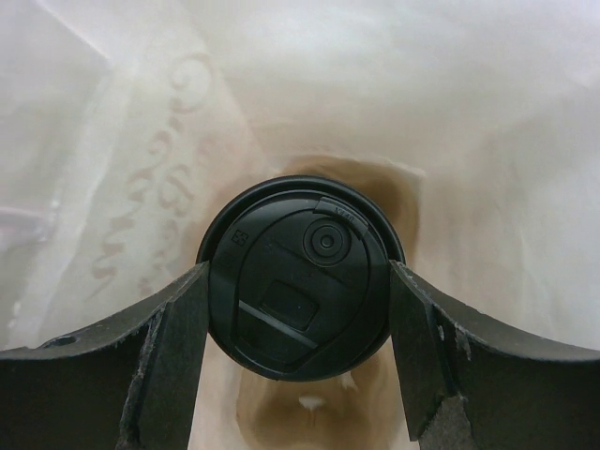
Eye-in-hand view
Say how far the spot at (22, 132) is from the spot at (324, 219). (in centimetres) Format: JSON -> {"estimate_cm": 16.2}
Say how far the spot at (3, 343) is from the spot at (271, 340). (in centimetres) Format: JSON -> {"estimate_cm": 16.8}
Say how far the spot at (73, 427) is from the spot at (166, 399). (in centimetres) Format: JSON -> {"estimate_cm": 3.7}
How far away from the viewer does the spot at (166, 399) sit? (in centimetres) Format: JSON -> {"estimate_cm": 9.7}
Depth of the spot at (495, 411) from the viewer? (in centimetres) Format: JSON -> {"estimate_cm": 6.5}
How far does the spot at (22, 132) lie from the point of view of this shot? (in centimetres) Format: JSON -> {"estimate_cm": 18.3}
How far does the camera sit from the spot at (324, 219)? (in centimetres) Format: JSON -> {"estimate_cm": 14.1}
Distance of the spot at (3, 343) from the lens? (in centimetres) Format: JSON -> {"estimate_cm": 20.3}
